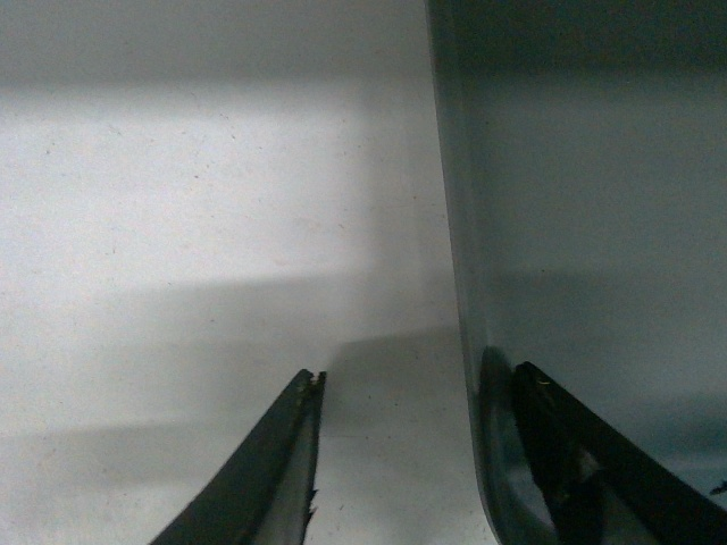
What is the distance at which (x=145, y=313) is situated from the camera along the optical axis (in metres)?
0.107

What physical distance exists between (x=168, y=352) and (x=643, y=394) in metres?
0.112

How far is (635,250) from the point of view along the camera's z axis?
0.107 metres

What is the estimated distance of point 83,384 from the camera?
0.339 feet

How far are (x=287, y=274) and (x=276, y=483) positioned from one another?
52 mm

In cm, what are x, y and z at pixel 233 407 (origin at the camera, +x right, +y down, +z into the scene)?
(-3.3, 2.9, 10.4)

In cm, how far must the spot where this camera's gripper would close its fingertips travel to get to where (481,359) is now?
1.6

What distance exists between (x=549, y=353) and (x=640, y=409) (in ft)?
0.080

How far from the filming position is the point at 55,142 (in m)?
0.117

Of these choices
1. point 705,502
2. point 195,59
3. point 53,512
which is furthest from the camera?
point 195,59

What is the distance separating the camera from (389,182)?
4.58 inches

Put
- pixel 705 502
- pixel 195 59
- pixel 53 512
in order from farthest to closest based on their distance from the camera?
pixel 195 59 → pixel 53 512 → pixel 705 502

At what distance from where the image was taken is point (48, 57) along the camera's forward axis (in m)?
0.118

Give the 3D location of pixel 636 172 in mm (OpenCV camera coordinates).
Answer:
(63, -26, 111)

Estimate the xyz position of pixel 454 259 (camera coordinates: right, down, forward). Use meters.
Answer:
(0.019, -0.005, 0.111)

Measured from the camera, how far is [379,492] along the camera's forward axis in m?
0.099

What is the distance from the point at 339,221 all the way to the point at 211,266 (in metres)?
0.032

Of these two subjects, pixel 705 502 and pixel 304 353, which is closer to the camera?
pixel 705 502

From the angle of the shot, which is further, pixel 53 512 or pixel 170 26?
pixel 170 26

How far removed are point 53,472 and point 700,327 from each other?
152 millimetres

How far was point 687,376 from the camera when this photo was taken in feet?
0.355

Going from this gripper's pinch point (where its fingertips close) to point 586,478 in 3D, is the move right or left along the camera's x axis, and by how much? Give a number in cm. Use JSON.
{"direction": "right", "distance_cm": 2.4}

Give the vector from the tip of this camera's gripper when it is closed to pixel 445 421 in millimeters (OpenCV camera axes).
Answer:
(7, 9, 2)

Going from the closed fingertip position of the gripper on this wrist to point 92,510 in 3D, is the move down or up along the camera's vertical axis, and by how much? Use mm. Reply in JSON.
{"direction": "down", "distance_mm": 26}

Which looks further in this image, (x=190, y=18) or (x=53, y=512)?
(x=190, y=18)

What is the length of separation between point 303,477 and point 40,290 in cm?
8.0

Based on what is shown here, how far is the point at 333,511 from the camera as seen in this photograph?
0.320 ft
